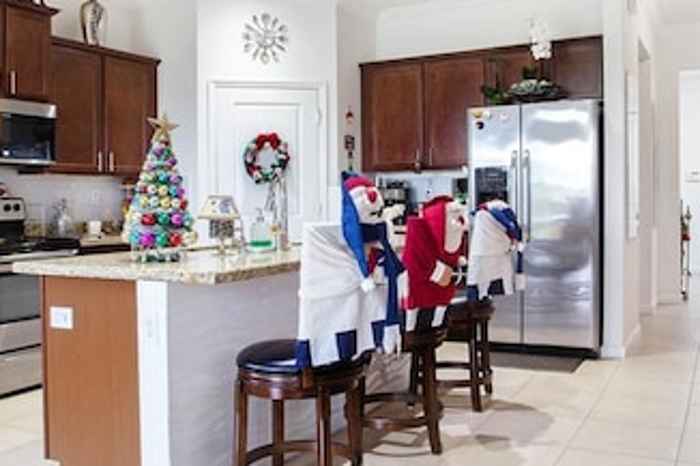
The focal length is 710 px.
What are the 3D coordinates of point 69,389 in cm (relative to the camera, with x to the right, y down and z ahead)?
(-114, 64, 296)

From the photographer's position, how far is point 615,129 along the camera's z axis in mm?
5017

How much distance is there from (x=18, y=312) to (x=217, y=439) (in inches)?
85.7

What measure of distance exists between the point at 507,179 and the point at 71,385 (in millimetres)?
3474

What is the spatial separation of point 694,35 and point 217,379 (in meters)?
6.41

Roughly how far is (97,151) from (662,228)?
5.58 meters

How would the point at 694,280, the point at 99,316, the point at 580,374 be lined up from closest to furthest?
the point at 99,316, the point at 580,374, the point at 694,280

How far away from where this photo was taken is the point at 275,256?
120 inches

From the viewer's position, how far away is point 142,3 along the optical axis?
6.07 metres

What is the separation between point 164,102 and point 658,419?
4407 millimetres

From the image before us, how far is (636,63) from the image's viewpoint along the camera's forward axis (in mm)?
5710

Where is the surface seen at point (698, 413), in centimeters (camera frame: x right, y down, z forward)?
(188, 96, 386)

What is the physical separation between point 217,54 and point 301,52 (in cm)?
71

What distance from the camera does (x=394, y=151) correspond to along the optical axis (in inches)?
249

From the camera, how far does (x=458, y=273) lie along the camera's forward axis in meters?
3.41

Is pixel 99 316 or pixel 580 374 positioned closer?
pixel 99 316

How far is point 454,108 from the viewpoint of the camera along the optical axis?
602 cm

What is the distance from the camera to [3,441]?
362cm

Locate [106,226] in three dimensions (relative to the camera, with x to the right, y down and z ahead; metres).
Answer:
(-1.96, -0.06, 5.75)

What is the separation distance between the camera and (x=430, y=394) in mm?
3318

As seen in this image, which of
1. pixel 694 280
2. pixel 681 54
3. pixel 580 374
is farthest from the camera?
pixel 694 280

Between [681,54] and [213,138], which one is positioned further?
[681,54]

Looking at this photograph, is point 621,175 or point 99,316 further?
point 621,175
